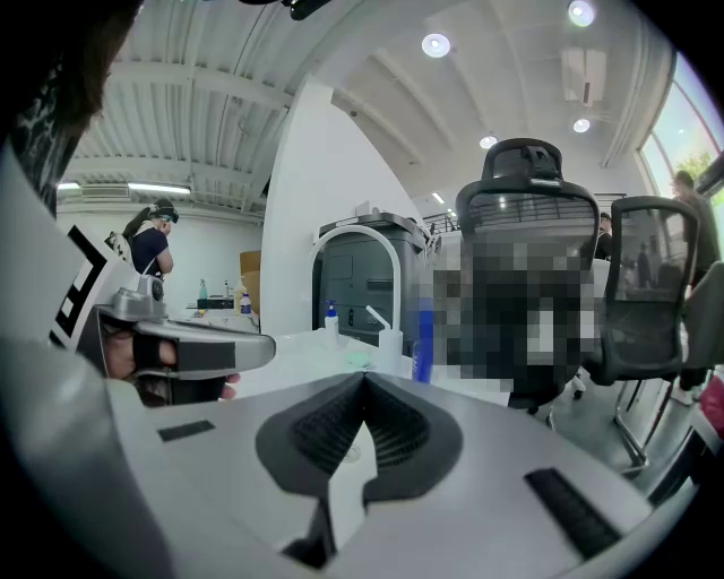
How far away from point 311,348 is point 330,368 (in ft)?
0.608

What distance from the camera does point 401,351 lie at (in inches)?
15.08

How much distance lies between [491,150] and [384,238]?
0.504m

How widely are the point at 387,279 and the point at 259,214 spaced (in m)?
4.313

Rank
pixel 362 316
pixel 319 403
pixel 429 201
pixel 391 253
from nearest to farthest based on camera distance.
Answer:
pixel 319 403, pixel 391 253, pixel 362 316, pixel 429 201

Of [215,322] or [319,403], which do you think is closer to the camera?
[319,403]

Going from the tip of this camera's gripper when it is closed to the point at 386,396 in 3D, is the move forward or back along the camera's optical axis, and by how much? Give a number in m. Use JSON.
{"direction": "back", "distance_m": 0.023}

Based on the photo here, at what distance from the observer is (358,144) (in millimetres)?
2351

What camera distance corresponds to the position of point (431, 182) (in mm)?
5010

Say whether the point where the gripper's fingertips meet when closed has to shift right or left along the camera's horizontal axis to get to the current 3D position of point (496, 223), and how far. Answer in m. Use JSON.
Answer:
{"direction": "right", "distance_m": 0.397}

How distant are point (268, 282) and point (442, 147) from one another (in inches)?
236.91

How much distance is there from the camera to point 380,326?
2.498 ft

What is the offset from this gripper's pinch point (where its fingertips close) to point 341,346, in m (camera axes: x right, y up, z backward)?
(-0.072, -0.146, -0.472)

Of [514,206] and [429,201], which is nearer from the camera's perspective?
[514,206]

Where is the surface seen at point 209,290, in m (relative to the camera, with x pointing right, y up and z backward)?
(-3.384, -0.006, -3.021)

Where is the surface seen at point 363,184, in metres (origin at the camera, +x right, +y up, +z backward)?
(0.001, 1.654, -2.446)

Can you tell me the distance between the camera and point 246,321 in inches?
37.31

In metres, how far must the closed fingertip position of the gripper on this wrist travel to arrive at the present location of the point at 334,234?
0.313

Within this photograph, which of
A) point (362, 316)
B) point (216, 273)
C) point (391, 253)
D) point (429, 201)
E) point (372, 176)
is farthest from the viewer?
point (429, 201)

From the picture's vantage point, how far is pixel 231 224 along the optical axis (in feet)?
11.083

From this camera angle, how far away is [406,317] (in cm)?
75.9

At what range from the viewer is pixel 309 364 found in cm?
48.2

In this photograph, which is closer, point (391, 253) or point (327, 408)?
point (327, 408)

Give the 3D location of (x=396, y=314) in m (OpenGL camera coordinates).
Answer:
(0.073, -0.056, -0.375)

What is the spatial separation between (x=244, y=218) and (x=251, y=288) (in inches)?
119.39

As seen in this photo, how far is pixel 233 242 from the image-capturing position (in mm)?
3421

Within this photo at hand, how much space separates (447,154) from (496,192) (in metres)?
5.904
